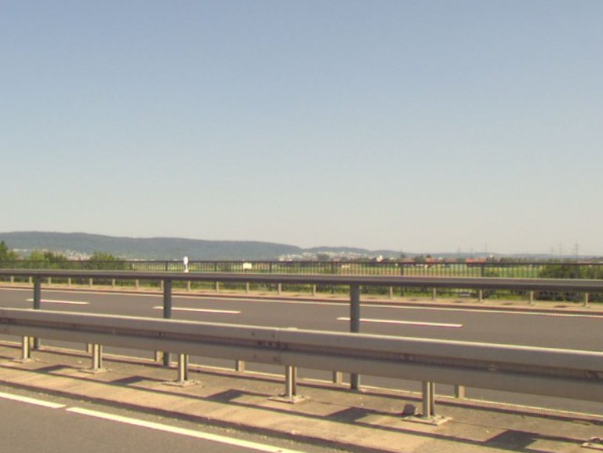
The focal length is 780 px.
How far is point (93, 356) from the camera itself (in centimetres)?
1223

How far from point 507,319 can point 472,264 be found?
4102 mm

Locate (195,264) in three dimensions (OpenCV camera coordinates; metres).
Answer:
(-3.91, 1.37, 28.37)

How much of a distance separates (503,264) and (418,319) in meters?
4.59

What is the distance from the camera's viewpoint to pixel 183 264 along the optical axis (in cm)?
2720

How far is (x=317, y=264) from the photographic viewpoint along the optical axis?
25271mm

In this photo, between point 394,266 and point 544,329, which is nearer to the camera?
point 544,329

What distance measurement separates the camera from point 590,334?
1529 centimetres

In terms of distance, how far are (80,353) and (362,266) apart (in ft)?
42.7

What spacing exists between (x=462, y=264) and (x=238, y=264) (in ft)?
26.8

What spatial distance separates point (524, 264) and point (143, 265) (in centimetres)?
1470

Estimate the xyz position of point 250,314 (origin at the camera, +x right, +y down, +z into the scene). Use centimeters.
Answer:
(-136, 222, 2028)

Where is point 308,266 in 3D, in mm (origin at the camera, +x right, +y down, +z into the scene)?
(181, 1264, 25531)

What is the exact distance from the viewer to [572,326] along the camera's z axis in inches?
656

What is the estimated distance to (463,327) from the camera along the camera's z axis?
54.7ft

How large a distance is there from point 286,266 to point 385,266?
3730mm

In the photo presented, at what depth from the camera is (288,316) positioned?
1952cm

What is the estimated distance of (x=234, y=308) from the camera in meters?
22.1

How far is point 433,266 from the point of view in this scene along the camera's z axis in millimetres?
23058
